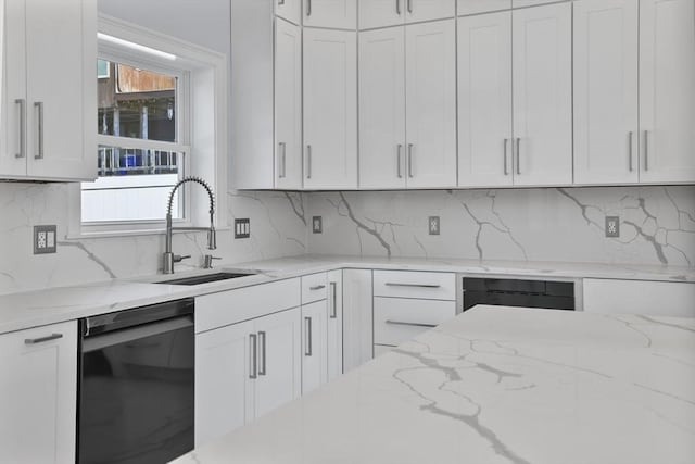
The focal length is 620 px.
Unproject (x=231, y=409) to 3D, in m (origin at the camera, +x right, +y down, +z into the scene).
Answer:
(-0.52, 0.80, 2.80)

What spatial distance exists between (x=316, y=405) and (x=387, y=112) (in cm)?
313

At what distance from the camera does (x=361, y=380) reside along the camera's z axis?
106cm

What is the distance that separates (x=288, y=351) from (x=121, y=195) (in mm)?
1168

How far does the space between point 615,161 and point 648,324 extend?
2.00m

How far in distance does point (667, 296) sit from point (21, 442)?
282cm

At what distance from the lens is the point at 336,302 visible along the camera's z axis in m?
3.68

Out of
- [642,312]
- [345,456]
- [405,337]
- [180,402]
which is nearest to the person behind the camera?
[345,456]

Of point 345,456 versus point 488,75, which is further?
point 488,75

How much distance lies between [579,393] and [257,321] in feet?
7.11

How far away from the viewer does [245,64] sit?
3.69 m

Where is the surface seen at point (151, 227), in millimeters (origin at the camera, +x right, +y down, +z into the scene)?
(-1024, -23, 3230)

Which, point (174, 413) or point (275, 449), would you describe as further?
point (174, 413)

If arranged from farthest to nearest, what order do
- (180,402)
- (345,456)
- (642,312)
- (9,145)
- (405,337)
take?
(405,337) > (642,312) > (180,402) > (9,145) > (345,456)

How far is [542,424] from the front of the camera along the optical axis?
33.1 inches

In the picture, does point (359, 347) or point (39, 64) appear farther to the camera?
point (359, 347)

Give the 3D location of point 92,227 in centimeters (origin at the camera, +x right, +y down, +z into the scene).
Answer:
(-120, -2, 293)

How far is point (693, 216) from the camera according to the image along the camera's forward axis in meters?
3.50

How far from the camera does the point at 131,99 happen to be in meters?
3.16

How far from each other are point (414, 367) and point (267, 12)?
9.91ft

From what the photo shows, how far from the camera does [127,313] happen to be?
7.27 feet

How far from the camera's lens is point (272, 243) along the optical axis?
409cm

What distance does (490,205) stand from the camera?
13.1 feet
